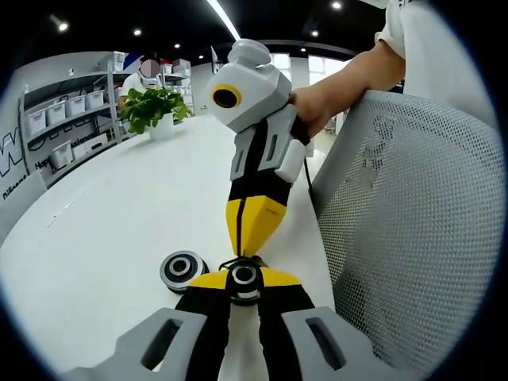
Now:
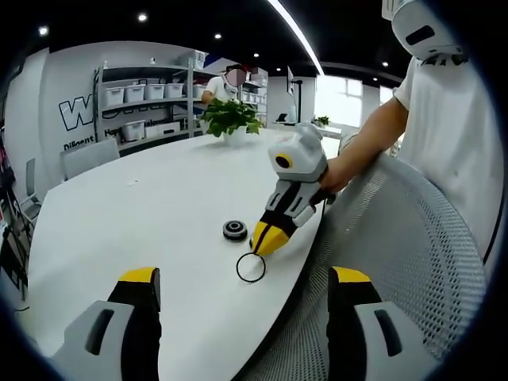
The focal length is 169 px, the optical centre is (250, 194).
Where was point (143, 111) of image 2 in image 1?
[68, 131]
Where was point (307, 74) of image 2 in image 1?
hidden
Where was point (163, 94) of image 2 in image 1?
[84, 106]
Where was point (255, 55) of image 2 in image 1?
[177, 45]
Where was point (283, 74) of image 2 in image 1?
[207, 60]
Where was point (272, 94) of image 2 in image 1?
[197, 82]
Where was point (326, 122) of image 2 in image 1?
hidden
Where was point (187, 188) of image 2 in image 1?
[107, 208]
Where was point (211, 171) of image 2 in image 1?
[135, 175]
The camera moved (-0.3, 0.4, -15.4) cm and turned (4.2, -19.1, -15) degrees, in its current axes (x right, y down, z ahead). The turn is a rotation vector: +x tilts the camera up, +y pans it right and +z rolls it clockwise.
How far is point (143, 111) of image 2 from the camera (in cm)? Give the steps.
In image 1: (68, 131)
Lens distortion: too large to triangulate
Depth ≈ 209.9 cm
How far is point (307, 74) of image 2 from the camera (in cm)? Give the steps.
In image 1: hidden, so can't triangulate
Depth ≈ 445.9 cm
